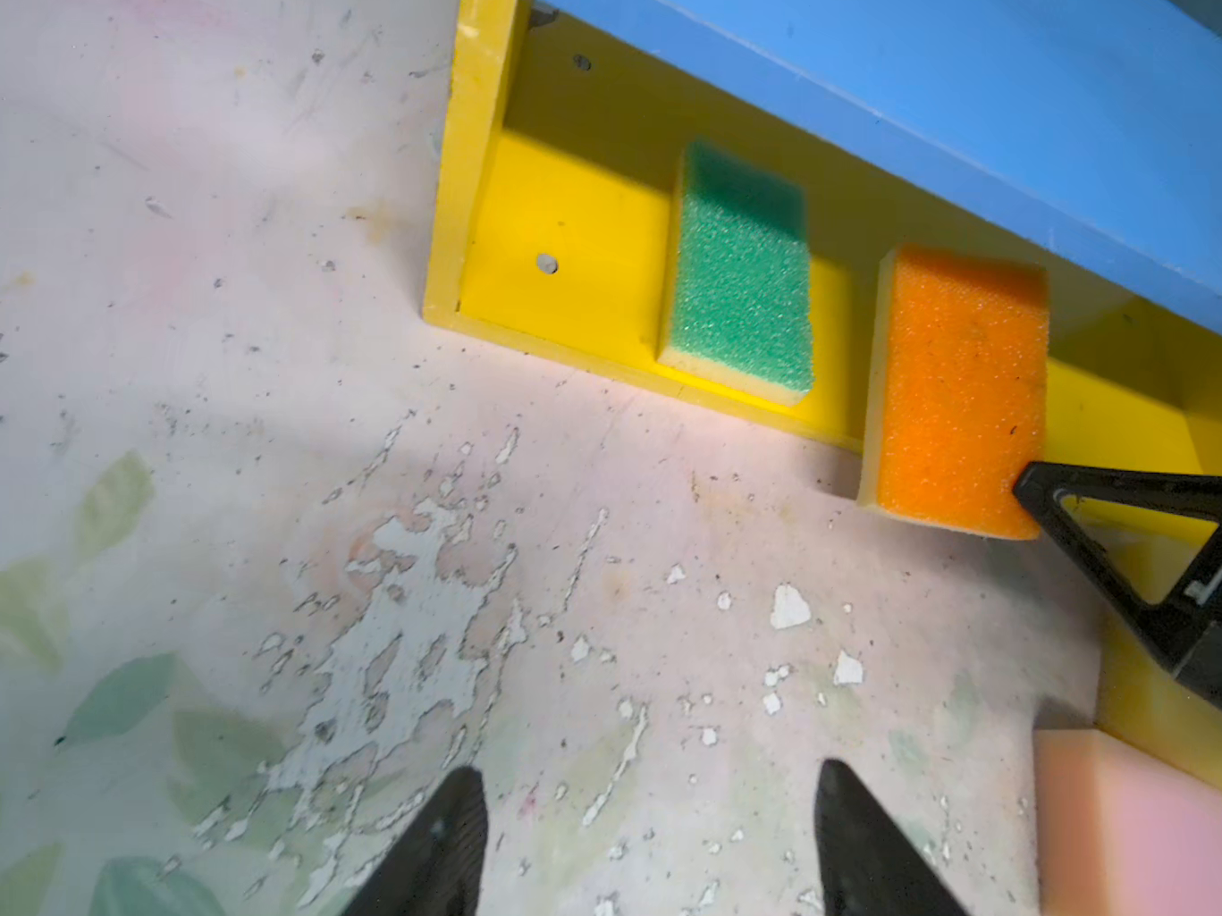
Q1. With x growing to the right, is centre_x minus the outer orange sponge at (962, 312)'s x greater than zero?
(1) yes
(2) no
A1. 2

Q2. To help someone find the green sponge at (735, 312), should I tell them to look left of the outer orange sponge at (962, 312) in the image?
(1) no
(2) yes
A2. 2

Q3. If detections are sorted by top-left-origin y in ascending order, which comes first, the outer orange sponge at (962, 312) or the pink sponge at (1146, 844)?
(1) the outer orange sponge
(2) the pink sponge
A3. 1

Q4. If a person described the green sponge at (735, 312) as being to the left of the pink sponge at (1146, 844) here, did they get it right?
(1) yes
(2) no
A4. 1

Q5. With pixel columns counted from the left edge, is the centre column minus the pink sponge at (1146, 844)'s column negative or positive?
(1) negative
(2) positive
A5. 1

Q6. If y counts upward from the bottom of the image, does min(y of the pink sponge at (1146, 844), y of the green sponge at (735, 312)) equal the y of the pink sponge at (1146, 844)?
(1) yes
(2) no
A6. 1

